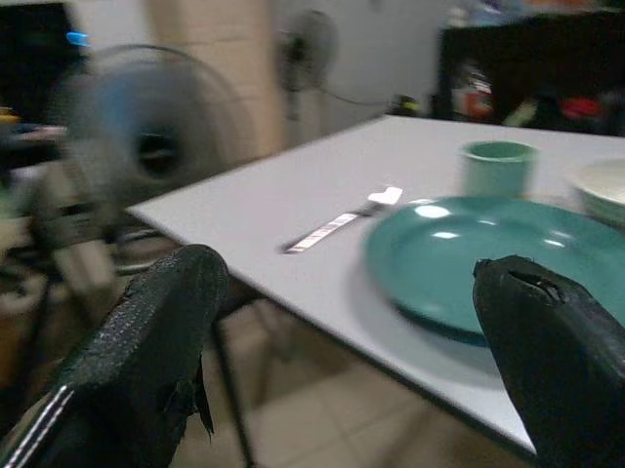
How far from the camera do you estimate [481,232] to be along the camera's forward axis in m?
0.435

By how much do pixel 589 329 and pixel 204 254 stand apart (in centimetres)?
7.6

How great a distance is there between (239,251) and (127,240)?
682 millimetres

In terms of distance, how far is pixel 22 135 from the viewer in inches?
34.30

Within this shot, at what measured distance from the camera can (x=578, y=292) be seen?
0.236 feet

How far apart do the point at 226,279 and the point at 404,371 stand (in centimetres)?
23.4

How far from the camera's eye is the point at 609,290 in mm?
329

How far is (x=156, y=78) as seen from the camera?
881mm

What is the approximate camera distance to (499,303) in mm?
86

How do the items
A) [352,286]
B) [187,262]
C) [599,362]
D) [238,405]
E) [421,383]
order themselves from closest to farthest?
1. [599,362]
2. [187,262]
3. [421,383]
4. [352,286]
5. [238,405]

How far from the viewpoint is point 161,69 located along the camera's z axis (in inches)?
34.68

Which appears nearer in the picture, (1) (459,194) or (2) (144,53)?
(1) (459,194)

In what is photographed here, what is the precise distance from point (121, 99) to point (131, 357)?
96.2 cm

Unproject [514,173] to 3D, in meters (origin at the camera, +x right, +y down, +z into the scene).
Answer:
(0.226, -0.069, 0.454)

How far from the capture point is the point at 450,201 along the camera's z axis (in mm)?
468

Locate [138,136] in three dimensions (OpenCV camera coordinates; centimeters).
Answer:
(-40.0, -22.0, 89.7)

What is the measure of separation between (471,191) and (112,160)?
786 millimetres

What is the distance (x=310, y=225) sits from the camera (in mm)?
518

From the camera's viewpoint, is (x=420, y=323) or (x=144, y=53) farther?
(x=144, y=53)

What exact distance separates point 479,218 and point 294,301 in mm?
228

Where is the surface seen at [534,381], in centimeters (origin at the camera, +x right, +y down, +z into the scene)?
(4.2, 2.8, 7.5)

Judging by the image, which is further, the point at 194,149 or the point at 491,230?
the point at 194,149

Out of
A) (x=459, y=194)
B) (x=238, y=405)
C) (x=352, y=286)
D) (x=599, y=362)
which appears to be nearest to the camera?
(x=599, y=362)
